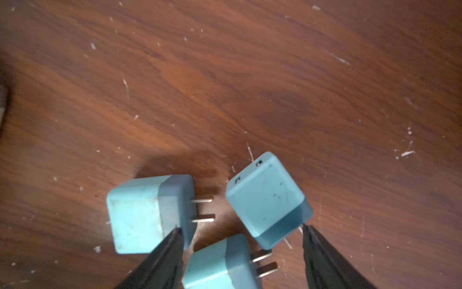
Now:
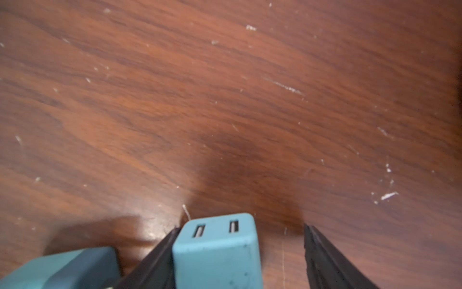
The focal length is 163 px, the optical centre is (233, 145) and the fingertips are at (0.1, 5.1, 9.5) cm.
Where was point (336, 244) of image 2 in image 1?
[362, 189]
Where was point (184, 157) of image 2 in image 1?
[253, 108]
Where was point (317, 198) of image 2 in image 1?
[352, 151]
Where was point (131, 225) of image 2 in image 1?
[205, 160]
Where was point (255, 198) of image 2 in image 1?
[305, 146]
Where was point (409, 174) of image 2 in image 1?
[425, 137]
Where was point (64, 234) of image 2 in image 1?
[152, 163]
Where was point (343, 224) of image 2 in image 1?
[370, 173]
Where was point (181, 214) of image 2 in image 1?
[246, 154]
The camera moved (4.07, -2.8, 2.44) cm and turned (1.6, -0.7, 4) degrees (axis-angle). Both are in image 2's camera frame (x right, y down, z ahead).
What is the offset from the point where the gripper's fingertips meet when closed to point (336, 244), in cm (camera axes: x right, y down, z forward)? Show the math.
Same point in image 1: (362, 189)
Lens distortion: small
Corrected for the turn = (362, 189) rotated by (-1.6, 0.7, -4) degrees = (369, 185)
Shift in y = 185 - 244 = -59 px
Pixels from centre = 185 - 145 = 40 px
Depth = (focal length * move down - pixels from centre * move ahead) / shift = (163 * (-2.8) - 40 * 2.44) / (-59) = (-456.4 - 97.6) / (-59) = -554 / (-59) = 9.4 cm
Right of the camera: about 5.9 cm
Down from the camera: about 5.3 cm
From the fingertips = (right, down, depth) - fingertips = (5.9, 5.3, 9.4) - (0.1, 5.1, 9.5) = (5.8, 0.2, -0.1) cm
If I closed now, would that point be between the fingertips? no
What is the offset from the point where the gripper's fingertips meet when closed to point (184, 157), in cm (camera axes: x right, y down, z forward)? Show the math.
Same point in image 1: (253, 108)
Lens distortion: small
Corrected for the turn = (253, 108) rotated by (-1.6, 0.7, -4) degrees = (252, 111)
Shift in x = 252 - 184 = 68 px
Pixels from centre = 252 - 233 = 19 px
Depth = (focal length * move right - pixels from centre * move ahead) / shift = (163 * 4.07 - 19 * 2.44) / 68 = (663.41 - 46.36) / 68 = 617.05 / 68 = 9.1 cm
Right of the camera = (x - centre x) * depth / focal length = (184 - 233) * 9.1 / 163 = -2.7 cm
Down from the camera = (y - centre y) * depth / focal length = (157 - 145) * 9.1 / 163 = 0.7 cm
From the fingertips = (right, down, depth) - fingertips = (-2.7, 0.7, 9.1) - (0.1, 5.1, 9.5) = (-2.8, -4.4, -0.4) cm
If I closed now, would that point be between the fingertips? no
